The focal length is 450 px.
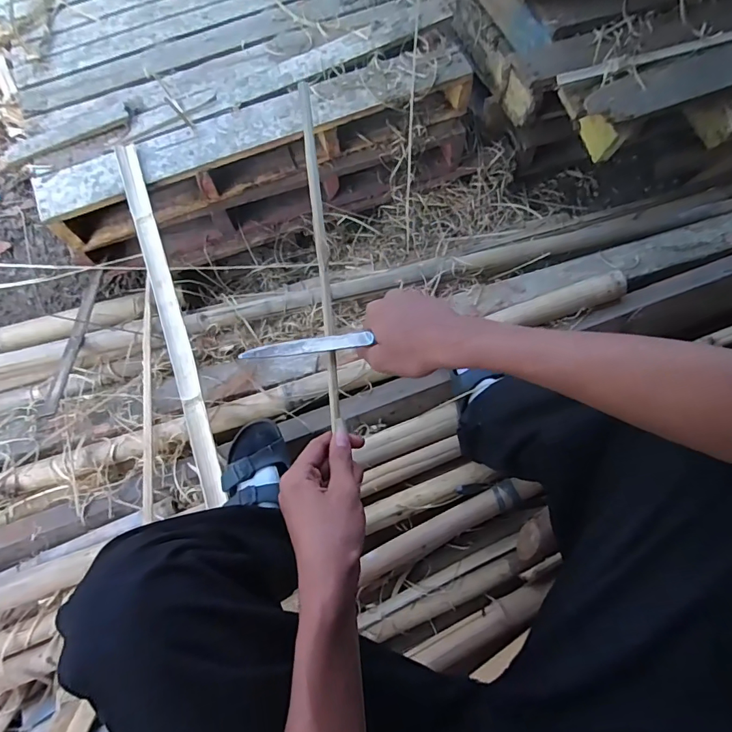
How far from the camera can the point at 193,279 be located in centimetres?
117.0

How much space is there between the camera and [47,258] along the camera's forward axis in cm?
128.3

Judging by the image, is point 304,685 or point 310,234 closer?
point 304,685

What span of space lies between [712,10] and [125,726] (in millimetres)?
1432

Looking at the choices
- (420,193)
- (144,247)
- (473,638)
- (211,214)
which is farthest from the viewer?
(420,193)

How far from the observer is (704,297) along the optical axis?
32.20 inches

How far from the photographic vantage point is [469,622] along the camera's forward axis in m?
0.65

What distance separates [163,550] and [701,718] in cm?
40.3

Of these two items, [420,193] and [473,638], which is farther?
[420,193]

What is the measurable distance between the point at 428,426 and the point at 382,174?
2.268 ft

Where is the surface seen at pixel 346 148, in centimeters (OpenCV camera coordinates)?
(-4.8, -52.1, 108.0)

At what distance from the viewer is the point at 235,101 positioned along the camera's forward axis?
1.00 m

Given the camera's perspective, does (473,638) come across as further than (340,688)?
Yes

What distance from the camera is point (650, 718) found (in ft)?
1.10

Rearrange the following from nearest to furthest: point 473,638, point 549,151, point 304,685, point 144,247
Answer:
point 304,685 < point 473,638 < point 144,247 < point 549,151

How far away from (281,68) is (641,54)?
73.4 cm

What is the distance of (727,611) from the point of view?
0.33 metres

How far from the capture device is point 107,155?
969mm

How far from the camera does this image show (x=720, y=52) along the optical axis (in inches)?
33.91

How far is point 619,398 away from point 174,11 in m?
1.35

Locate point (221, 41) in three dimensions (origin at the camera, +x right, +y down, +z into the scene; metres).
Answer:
(-0.348, -0.780, 1.084)

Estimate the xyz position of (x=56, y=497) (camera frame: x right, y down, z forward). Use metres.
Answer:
(-0.598, 0.254, 0.874)

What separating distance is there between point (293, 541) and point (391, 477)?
46.5 centimetres
